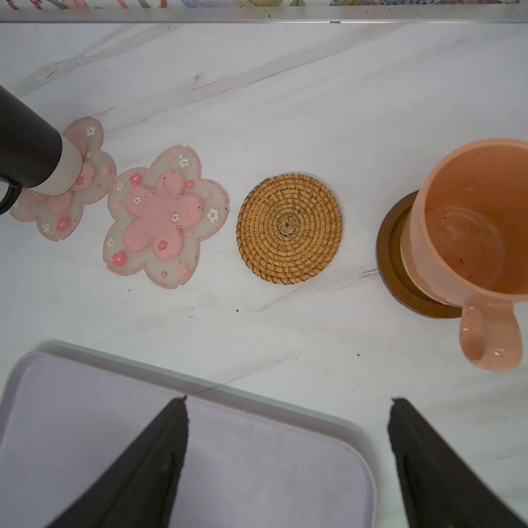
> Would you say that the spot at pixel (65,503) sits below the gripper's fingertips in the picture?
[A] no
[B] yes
[B]
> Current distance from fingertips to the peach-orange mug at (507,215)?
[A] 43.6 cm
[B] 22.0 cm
[B]
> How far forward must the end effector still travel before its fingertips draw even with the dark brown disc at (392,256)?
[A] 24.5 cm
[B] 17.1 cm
[B]
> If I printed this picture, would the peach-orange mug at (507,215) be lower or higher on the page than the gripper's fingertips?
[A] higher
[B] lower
[A]
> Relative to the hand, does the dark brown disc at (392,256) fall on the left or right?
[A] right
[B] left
[A]
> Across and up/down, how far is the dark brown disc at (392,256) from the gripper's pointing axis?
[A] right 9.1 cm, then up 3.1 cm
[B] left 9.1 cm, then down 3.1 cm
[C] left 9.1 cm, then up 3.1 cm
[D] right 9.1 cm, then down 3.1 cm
[D]
